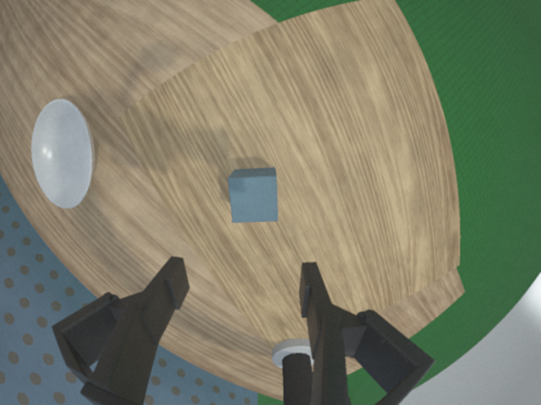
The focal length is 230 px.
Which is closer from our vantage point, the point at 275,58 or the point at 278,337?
the point at 275,58

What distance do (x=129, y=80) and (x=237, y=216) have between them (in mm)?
217

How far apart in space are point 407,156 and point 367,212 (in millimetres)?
90

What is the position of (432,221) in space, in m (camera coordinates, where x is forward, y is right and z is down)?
(0.275, 0.240, 0.028)

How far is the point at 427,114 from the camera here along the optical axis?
0.741ft

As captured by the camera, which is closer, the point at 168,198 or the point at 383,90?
the point at 383,90

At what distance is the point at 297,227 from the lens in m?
0.275

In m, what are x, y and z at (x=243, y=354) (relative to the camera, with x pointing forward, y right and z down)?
(0.369, -0.054, 0.297)

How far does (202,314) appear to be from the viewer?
1.082 feet

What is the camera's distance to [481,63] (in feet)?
2.970

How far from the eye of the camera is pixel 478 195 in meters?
1.243

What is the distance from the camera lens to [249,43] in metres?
0.204

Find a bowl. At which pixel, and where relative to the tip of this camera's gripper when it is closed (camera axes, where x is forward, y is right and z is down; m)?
[62, 153], offset (0.117, -0.299, -0.114)

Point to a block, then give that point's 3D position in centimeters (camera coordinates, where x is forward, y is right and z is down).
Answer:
(254, 195), at (21.3, -1.6, -0.7)

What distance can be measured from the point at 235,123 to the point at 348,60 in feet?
0.487

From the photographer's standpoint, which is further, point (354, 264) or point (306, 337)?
point (306, 337)

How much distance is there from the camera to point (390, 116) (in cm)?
22.9

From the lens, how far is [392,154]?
0.245 meters

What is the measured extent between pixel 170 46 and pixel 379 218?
1.106 feet
